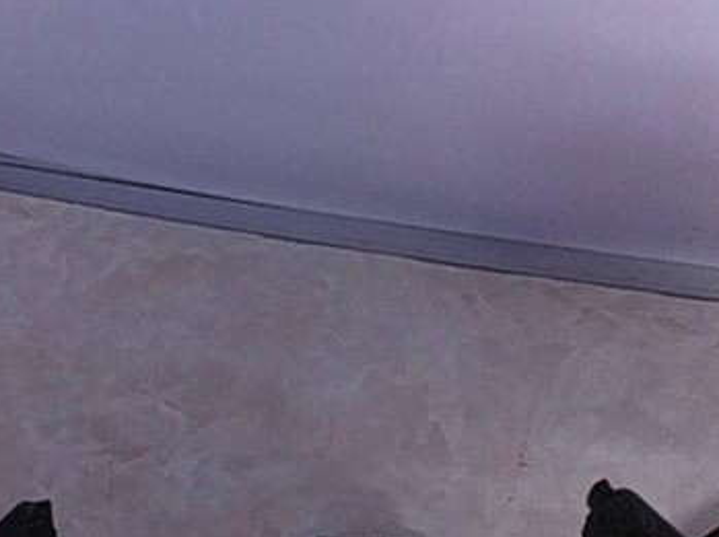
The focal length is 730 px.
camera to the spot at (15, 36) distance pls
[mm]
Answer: Approximately 345 millimetres.
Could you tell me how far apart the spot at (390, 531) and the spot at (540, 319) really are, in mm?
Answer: Approximately 118 millimetres.
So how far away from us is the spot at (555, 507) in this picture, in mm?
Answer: Estimated at 270 millimetres.
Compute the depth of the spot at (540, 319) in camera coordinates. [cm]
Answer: That's 32.3 centimetres.
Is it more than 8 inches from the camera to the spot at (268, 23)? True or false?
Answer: true
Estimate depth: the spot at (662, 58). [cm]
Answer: Roughly 26.6 centimetres.
